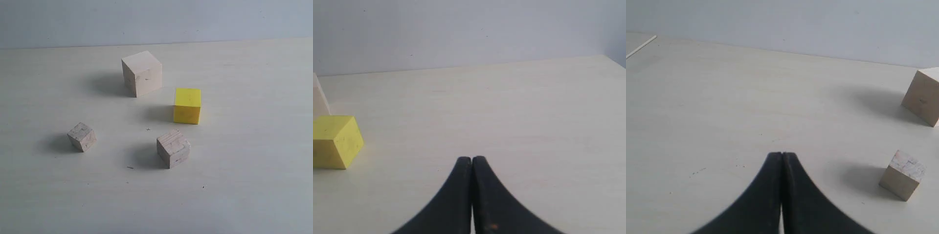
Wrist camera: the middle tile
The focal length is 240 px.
Prompt: The yellow cube located at 335,141 within 30 inches of the fingers' ends?
Response: Yep

